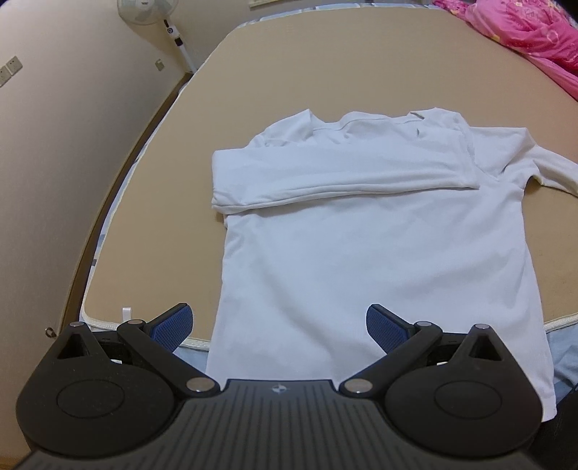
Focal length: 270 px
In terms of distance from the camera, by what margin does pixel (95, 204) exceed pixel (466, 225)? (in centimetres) Looks like 105.9 cm.
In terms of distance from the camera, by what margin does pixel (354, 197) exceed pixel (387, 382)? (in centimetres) Looks like 32.7 cm.
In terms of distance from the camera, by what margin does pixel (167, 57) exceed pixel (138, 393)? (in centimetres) Looks like 163.3 cm.
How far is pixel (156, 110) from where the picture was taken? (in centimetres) Depth: 174.5 cm.
